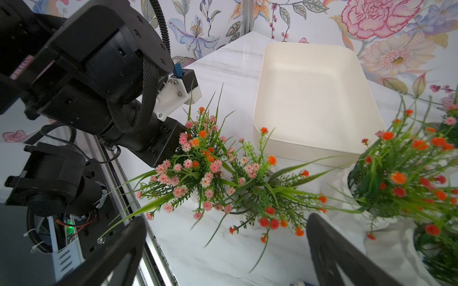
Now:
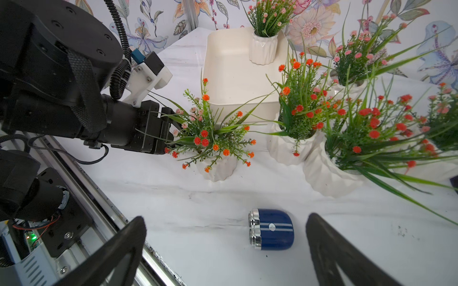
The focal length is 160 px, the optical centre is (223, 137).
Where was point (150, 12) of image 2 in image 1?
[208, 11]
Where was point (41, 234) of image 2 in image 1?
[78, 230]
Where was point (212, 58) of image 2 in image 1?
[265, 72]
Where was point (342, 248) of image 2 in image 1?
on the gripper
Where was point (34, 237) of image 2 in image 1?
[72, 230]
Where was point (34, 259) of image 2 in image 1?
[68, 253]
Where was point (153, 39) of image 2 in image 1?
[205, 38]
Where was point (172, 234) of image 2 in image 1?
[200, 274]
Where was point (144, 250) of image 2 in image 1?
[170, 284]
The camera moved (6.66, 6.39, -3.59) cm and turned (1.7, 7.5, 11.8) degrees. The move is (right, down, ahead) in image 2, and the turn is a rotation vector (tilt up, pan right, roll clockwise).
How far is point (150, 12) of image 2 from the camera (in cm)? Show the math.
Same point in image 1: (208, 11)
Lens distortion: small, but non-square pixels can throw off triangulation
Estimated depth ≈ 62.5 cm
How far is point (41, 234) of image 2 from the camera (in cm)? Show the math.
Same point in image 1: (78, 230)
Lens distortion: small, but non-square pixels can throw off triangulation
Estimated depth ≈ 30.1 cm
